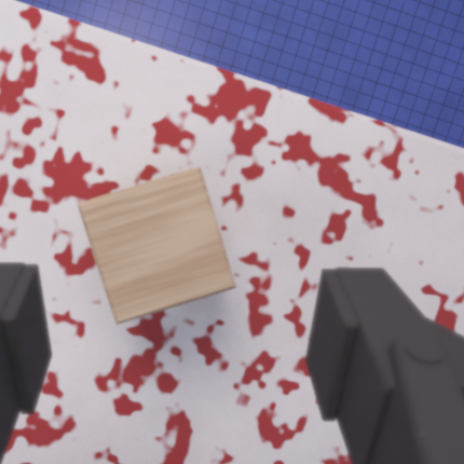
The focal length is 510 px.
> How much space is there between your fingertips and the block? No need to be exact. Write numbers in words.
four centimetres
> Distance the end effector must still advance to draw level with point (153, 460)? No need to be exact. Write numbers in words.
four centimetres
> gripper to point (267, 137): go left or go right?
right
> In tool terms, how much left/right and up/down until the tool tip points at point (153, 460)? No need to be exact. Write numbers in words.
left one centimetre and down ten centimetres
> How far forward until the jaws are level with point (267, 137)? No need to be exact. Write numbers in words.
nine centimetres
